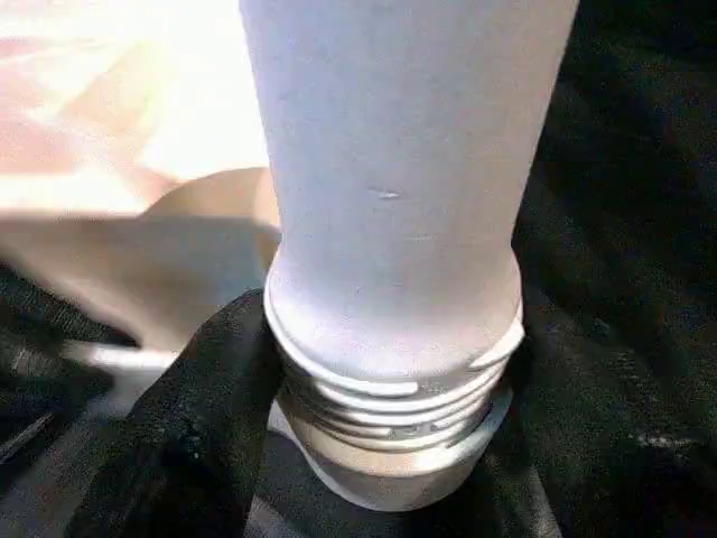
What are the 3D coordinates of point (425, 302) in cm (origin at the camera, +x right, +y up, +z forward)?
(1.1, -0.5, 7.3)

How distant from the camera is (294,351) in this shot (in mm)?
83

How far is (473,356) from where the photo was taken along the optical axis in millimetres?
81

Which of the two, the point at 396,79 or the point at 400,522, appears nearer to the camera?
the point at 396,79

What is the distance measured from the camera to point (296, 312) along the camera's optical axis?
0.269 feet

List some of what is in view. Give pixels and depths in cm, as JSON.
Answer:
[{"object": "socket", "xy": [382, 472], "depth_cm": 9.2}]

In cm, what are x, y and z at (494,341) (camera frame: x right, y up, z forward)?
(2.5, -1.3, 8.3)

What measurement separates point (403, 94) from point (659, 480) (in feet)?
0.195

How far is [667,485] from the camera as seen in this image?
5.7cm

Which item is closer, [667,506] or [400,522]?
[667,506]

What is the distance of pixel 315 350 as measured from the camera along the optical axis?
81 mm

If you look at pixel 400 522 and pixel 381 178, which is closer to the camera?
pixel 381 178

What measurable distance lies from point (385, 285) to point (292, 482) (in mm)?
97

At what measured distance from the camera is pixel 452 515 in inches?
4.88

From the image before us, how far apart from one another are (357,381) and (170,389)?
0.031 meters

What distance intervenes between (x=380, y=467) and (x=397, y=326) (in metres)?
0.036

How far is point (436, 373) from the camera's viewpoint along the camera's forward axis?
0.260 ft

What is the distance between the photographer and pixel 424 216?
0.203ft
